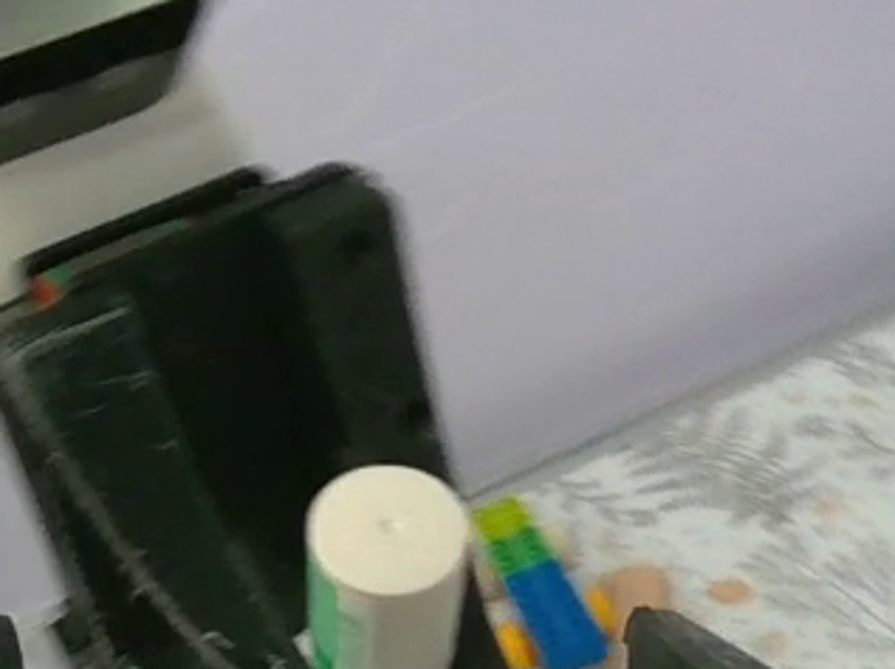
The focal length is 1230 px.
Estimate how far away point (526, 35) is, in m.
0.720
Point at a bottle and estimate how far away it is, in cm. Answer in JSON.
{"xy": [382, 602], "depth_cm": 17.6}
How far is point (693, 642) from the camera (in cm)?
12.6
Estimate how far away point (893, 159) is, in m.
0.828
